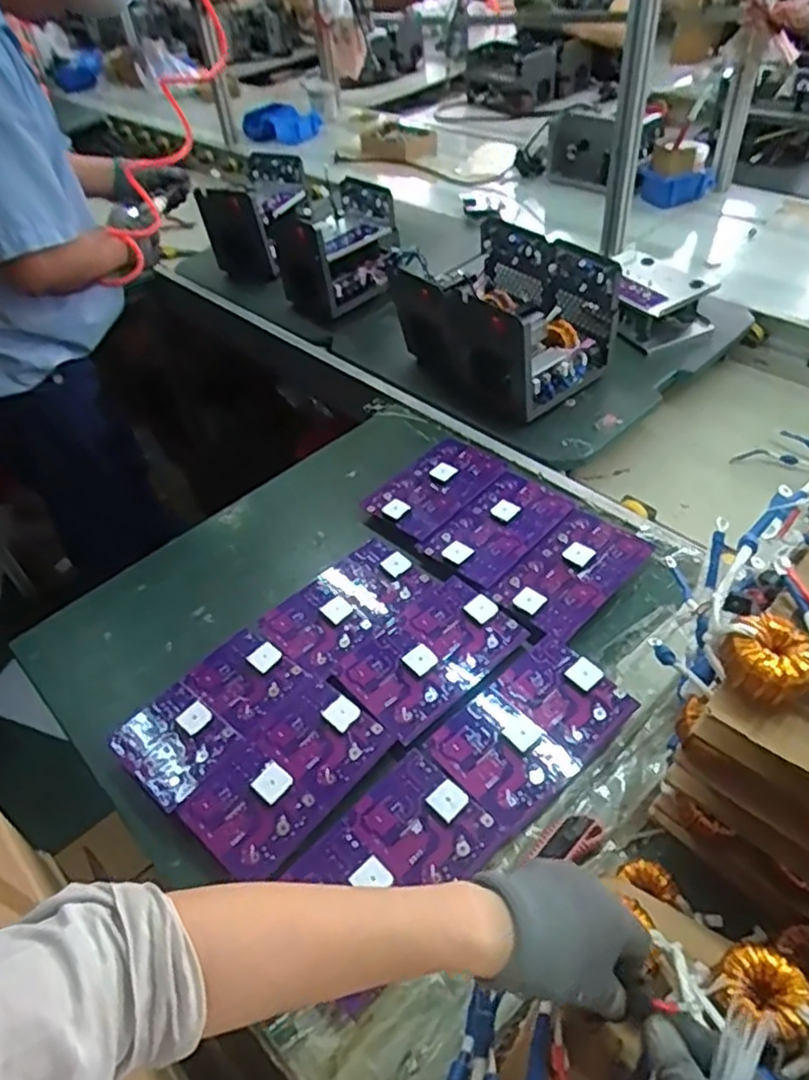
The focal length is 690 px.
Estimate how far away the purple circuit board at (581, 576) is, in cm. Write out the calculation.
Edge pixels: (523, 622), (618, 526)
Real size: about 16.9 cm
Apparent size = sqrt((618 - 523)^2 + (622 - 526)^2) = 135 px
Depth = focal length * real size / apparent size = 690 * 16.9 / 135 = 86.4 cm
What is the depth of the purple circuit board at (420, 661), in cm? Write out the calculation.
Edge pixels: (373, 717), (492, 601)
Real size: about 19.2 cm
Apparent size = sqrt((492 - 373)^2 + (717 - 601)^2) = 166 px
Depth = focal length * real size / apparent size = 690 * 19.2 / 166 = 79.8 cm
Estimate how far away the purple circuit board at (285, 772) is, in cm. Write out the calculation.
Edge pixels: (356, 706), (216, 859)
Real size: about 21.3 cm
Apparent size = sqrt((356 - 216)^2 + (859 - 706)^2) = 207 px
Depth = focal length * real size / apparent size = 690 * 21.3 / 207 = 71.0 cm
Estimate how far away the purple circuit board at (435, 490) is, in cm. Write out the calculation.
Edge pixels: (396, 530), (487, 452)
Real size: about 17.6 cm
Apparent size = sqrt((487 - 396)^2 + (530 - 452)^2) = 120 px
Depth = focal length * real size / apparent size = 690 * 17.6 / 120 = 101.2 cm
